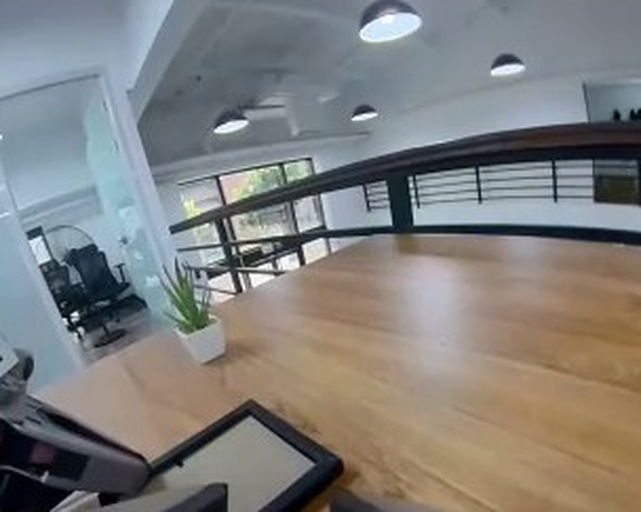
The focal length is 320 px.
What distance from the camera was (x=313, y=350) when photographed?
1.157 feet

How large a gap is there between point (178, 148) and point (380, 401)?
5202 millimetres

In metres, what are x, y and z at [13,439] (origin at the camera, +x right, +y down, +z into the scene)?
(-0.169, 0.092, 0.107)

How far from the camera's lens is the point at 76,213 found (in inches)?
136.17

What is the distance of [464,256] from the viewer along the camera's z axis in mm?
597

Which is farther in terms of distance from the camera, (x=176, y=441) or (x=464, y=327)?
(x=464, y=327)

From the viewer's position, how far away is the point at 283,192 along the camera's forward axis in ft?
4.592

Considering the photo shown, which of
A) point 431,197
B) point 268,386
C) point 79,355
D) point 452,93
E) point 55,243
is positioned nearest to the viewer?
point 268,386

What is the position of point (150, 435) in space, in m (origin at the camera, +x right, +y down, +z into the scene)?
(-0.161, 0.166, 0.242)

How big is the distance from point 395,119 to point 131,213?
18.368ft

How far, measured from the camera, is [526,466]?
0.508ft

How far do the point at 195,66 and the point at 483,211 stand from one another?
5.019 meters

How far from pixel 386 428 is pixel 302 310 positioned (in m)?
0.285

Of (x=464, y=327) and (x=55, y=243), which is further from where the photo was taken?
(x=55, y=243)

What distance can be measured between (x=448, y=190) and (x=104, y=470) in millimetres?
6484

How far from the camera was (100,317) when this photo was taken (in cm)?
352.6

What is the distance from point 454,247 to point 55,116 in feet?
10.197

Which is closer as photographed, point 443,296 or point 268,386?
point 268,386

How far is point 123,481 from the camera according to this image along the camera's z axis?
14.7 cm

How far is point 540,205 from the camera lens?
4.945m

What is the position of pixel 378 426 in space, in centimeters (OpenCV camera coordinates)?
(4.7, 12.6, 21.6)

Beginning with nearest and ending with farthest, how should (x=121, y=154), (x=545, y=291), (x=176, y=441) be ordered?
(x=176, y=441)
(x=545, y=291)
(x=121, y=154)

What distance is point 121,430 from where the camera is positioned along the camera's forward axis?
25.1cm
